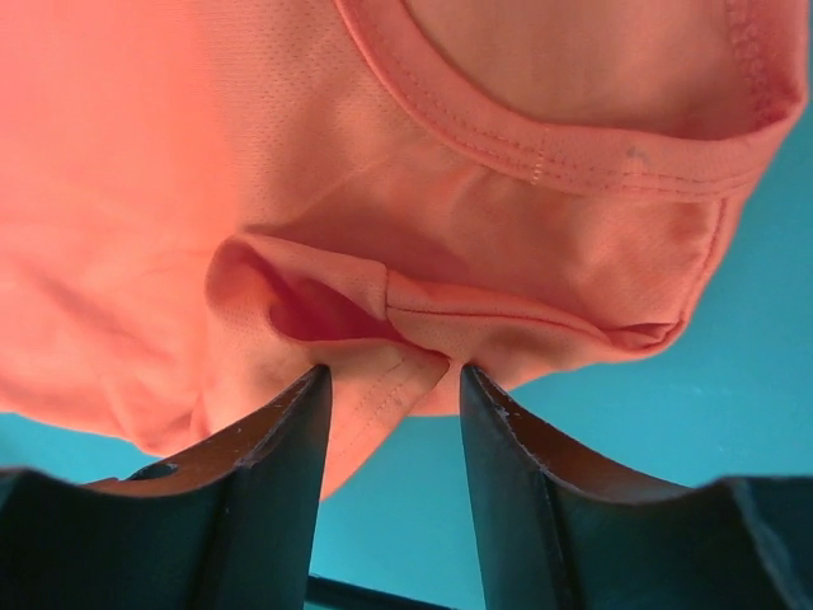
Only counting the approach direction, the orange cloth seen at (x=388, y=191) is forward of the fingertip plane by 3.1 cm.
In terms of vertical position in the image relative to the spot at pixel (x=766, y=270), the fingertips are further down.
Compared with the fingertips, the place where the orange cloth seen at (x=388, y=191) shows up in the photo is higher.
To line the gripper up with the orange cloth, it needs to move 0.1 cm to the left.
